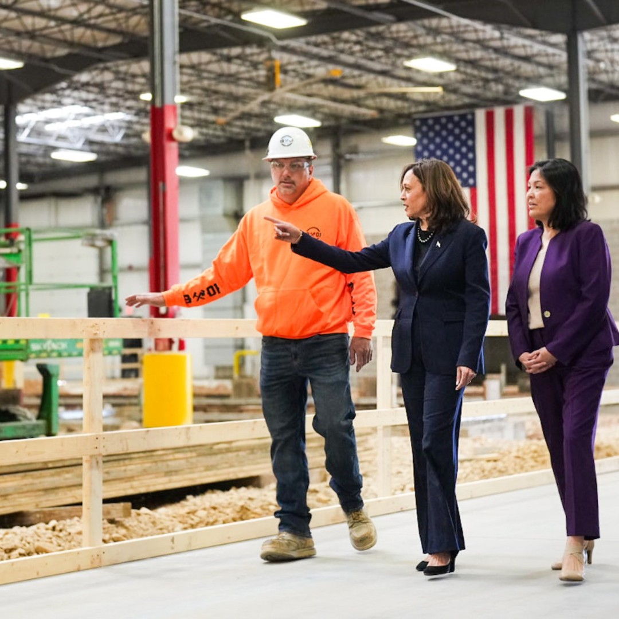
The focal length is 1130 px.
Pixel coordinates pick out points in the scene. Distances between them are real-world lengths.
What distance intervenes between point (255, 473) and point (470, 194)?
414 inches

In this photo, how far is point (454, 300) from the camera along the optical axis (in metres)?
4.36

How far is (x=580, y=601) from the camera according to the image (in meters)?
3.85

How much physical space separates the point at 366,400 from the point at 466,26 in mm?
9089

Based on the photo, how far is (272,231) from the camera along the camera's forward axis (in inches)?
190

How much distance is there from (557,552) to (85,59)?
2052 centimetres

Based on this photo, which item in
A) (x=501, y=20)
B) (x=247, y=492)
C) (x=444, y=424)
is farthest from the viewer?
(x=501, y=20)

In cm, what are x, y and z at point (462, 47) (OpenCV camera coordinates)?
(342, -585, 2523)

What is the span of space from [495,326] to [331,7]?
1444cm

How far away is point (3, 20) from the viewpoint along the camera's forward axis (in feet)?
74.0

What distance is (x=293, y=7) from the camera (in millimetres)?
21125

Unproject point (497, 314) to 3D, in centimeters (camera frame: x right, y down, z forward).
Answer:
(341, 10, 2045)

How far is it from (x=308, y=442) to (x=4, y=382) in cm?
979

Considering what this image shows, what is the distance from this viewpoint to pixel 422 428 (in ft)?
14.6

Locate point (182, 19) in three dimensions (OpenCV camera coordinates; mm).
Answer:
(-2426, -5548, 21609)

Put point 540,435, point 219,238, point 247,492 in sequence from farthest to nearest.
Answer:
point 219,238 > point 540,435 > point 247,492

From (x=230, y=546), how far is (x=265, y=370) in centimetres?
94

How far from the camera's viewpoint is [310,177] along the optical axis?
16.2 feet

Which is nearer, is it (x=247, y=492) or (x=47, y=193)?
(x=247, y=492)

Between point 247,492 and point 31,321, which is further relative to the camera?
point 247,492

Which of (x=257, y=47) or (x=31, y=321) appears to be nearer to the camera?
(x=31, y=321)

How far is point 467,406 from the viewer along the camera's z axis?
267 inches

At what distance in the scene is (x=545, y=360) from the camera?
14.2 ft
